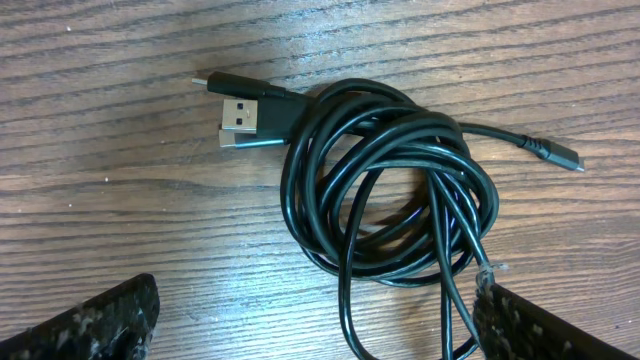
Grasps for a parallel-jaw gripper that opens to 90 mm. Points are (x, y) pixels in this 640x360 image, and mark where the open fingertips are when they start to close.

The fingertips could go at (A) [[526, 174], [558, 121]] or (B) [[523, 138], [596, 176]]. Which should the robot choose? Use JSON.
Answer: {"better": "A", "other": "slips"}

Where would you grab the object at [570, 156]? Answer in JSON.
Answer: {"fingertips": [[529, 178], [558, 120]]}

